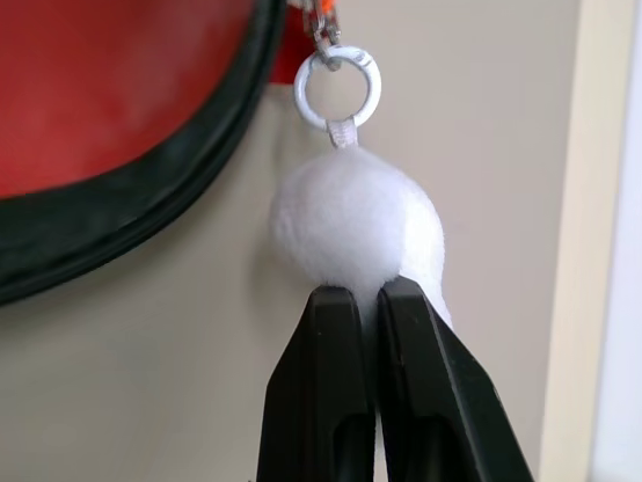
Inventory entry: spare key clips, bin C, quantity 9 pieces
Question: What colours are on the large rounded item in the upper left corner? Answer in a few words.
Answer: Red and black

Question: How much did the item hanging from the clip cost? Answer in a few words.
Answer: Can't tell from the photo

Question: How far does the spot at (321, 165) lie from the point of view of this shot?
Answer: Maybe 10.2 centimetres.

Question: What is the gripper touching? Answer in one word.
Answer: Plush

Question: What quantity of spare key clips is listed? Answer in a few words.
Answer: 9 pieces

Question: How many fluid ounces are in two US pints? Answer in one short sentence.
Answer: Two US pints contain 32 US fluid ounces.

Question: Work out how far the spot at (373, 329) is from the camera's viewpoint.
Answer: It's roughly 8.2 centimetres from the lens.

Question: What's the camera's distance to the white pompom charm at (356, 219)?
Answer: Approximately 8.9 centimetres.

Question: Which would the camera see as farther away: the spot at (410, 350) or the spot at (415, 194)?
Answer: the spot at (415, 194)

